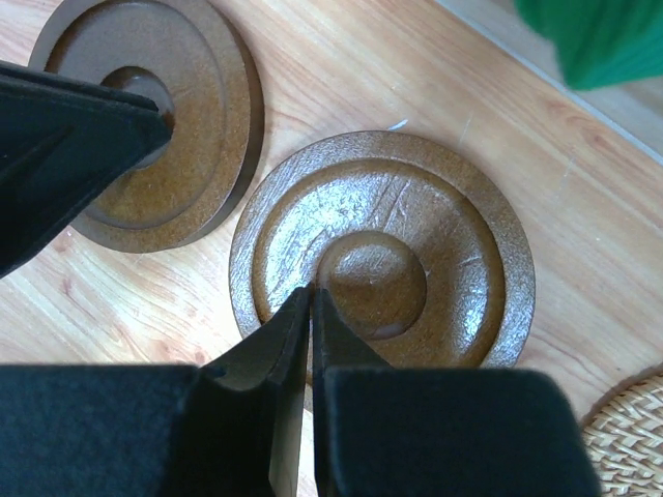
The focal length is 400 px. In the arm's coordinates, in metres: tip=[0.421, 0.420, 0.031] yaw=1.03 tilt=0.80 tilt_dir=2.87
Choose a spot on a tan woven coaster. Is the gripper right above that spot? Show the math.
Tan woven coaster: at (627, 445)
Where the gripper would land: (319, 292)
Offset right in the picture ≈ 0.107 m
Offset up in the picture ≈ -0.044 m
Picture right, in the arm's axes = (cos(yaw), sin(yaw)) = (cos(1.03), sin(1.03)) = (0.515, 0.857)
Picture up, in the arm's axes = (-sin(yaw), cos(yaw)) = (-0.857, 0.515)
Move = offset right · picture right + offset up · picture up = 0.107 · (0.515, 0.857) + (-0.044) · (-0.857, 0.515) = (0.093, 0.069) m
Goal = tip + move = (0.421, 0.420) + (0.093, 0.069) = (0.514, 0.489) m
Length of the move = √(0.093² + 0.069²) = 0.116 m
Lined up (within 0.02 m)? 0.116 ≥ 0.02, so no
